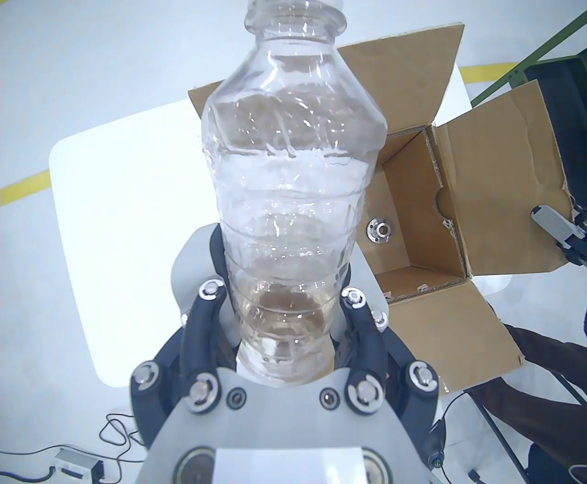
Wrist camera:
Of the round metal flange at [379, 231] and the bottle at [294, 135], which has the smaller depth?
bottle
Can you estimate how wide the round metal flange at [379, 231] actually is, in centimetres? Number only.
5.8
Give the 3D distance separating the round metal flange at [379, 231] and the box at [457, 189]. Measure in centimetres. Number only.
18.2
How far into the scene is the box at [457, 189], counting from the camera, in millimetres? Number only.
302
